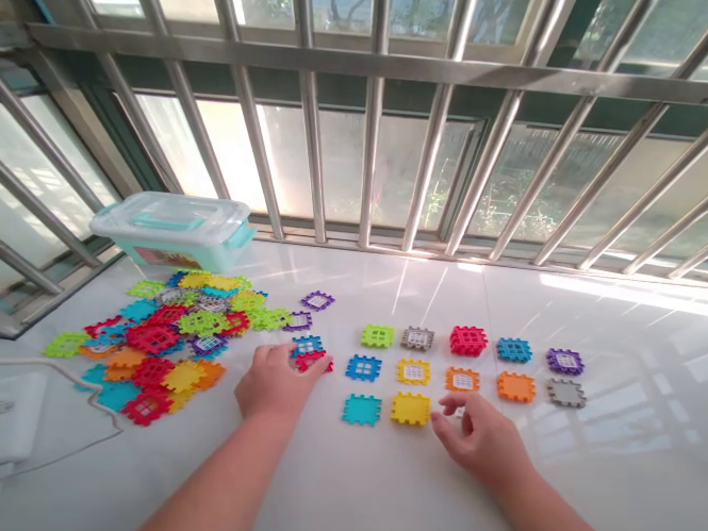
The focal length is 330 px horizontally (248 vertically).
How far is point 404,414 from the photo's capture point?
41.5cm

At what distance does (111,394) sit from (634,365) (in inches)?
55.56

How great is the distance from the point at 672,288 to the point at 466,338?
62.5cm

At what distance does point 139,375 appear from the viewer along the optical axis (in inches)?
18.99

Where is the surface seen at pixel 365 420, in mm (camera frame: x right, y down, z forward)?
(16, 285, 427)

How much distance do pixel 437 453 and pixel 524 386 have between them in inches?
7.21

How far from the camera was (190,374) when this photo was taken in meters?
0.480

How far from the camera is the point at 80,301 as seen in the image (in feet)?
2.085

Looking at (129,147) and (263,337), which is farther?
(129,147)

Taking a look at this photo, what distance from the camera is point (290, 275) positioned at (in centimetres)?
79.0

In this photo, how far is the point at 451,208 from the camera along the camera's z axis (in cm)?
72.8

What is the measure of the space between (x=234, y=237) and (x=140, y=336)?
0.273m

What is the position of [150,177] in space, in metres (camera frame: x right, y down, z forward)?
(-0.454, -0.254, 0.816)

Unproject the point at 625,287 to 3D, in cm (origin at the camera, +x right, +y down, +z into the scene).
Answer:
(64.8, 7.0, 74.1)

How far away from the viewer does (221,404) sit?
454 mm

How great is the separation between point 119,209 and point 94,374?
0.408 metres

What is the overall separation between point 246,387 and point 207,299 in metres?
0.255

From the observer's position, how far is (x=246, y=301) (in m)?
0.612

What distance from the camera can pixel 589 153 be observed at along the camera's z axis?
0.648 meters
